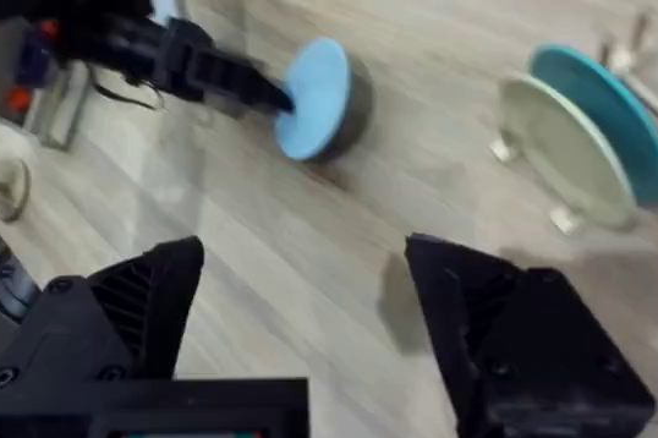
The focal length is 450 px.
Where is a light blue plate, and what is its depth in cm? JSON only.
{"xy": [318, 75], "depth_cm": 42.7}
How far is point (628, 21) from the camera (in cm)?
33.3
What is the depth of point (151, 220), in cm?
55.1
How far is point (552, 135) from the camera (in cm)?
28.4
